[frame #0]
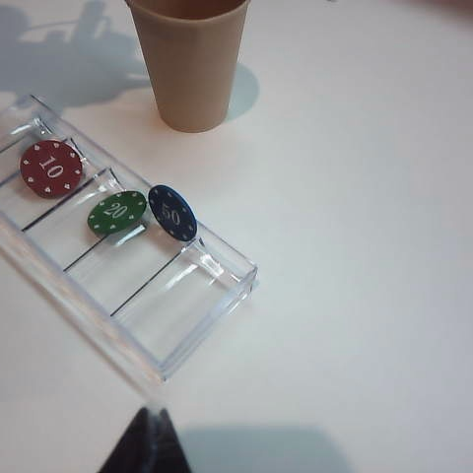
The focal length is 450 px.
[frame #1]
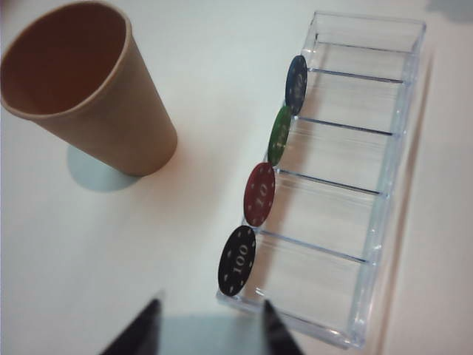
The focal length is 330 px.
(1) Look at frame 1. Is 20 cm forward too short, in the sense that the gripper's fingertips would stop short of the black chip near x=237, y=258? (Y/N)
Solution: N
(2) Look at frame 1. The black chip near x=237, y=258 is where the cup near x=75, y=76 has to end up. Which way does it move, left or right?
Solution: right
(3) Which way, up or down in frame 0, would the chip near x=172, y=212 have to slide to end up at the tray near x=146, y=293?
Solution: down
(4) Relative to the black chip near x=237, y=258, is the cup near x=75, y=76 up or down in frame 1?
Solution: up
